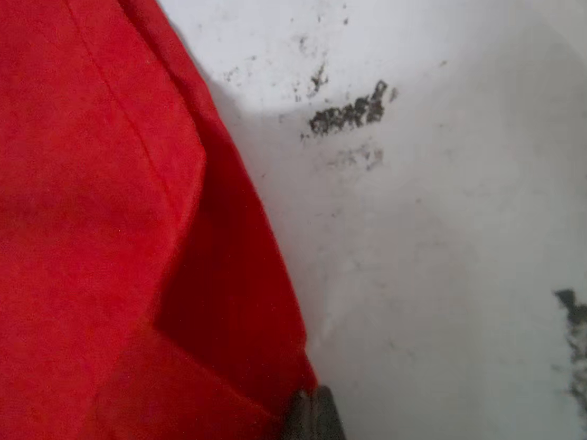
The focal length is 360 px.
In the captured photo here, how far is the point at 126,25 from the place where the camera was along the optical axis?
12.8cm

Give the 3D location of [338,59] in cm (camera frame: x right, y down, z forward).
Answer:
(1.4, -4.7, 10.8)

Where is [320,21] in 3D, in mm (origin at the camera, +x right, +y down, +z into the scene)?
(9, -60, 111)

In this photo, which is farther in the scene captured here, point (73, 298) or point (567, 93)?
point (73, 298)

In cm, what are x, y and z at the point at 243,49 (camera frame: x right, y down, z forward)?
(-1.6, -5.4, 11.8)

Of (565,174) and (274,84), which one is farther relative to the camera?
(274,84)

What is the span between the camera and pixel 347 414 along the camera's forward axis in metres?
0.098

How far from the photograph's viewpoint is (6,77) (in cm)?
13.5

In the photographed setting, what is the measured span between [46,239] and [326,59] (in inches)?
4.13

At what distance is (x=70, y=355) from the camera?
11.3 cm

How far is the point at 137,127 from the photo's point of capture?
0.122 m

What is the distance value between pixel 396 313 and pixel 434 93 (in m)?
0.060

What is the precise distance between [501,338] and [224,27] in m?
0.122

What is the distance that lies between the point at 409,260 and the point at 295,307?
34 millimetres

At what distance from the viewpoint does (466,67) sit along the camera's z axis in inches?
3.82

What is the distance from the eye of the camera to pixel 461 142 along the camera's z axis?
0.096 metres

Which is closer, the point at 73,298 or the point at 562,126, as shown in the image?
the point at 562,126

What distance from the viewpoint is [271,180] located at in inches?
4.36

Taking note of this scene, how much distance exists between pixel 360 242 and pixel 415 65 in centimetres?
5.2

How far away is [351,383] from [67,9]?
159mm

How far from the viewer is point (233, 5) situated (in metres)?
0.120
